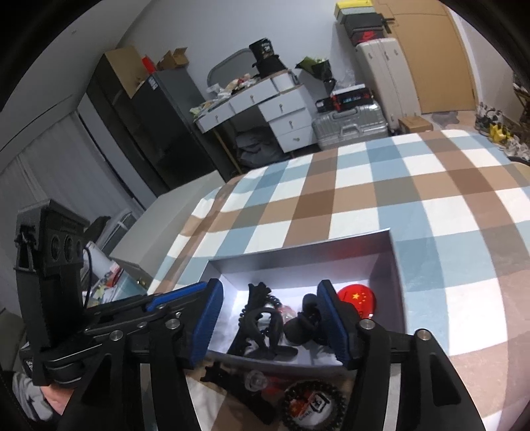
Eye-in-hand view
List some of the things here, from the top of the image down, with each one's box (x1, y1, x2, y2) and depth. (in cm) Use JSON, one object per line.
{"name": "black cabinet", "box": [86, 55, 235, 196], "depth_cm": 171.0}
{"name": "silver suitcase", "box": [312, 102, 389, 151], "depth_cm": 112.0}
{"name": "cardboard box", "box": [398, 116, 434, 134], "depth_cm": 90.4}
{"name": "gray open box", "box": [201, 230, 406, 376], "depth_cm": 15.9}
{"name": "red round badge", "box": [338, 284, 376, 319], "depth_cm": 15.6}
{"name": "black hair clip", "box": [284, 293, 328, 346], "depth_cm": 13.1}
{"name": "black hair clip", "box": [241, 307, 298, 360], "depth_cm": 15.1}
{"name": "black hair clip", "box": [200, 362, 276, 425], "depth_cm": 14.5}

